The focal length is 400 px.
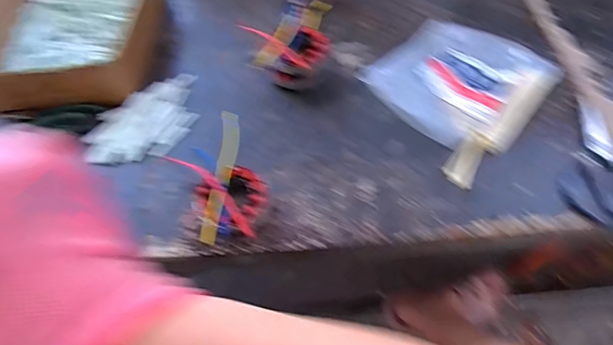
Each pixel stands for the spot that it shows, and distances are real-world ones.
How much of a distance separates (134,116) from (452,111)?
46.3 centimetres

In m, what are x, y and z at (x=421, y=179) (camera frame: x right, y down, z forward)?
(0.153, 0.010, 0.533)

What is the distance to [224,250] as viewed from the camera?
498mm

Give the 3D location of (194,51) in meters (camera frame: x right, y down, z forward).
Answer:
(-0.197, -0.213, 0.705)

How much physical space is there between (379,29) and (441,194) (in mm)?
396

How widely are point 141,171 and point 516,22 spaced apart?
732 millimetres

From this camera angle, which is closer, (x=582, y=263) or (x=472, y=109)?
(x=472, y=109)

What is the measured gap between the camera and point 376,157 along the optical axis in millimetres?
558

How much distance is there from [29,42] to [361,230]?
2.161 feet

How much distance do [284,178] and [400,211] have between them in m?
0.160

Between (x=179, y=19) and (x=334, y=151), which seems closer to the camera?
(x=334, y=151)

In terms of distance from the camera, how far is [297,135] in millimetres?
593

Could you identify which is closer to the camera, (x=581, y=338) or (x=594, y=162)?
(x=594, y=162)

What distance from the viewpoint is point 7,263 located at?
14.1 centimetres

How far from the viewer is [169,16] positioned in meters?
0.729

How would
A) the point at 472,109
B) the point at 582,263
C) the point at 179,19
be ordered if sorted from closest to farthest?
the point at 472,109 → the point at 179,19 → the point at 582,263

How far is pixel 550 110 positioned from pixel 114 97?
0.651 m

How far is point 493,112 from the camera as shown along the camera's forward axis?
56.1cm

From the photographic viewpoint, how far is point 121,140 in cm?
58.2

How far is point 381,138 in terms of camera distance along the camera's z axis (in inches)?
22.51

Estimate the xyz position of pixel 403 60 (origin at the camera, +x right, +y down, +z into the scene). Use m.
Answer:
(0.140, -0.162, 0.582)

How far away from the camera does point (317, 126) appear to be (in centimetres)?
59.9

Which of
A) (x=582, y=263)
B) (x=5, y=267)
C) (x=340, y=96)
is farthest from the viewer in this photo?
(x=582, y=263)
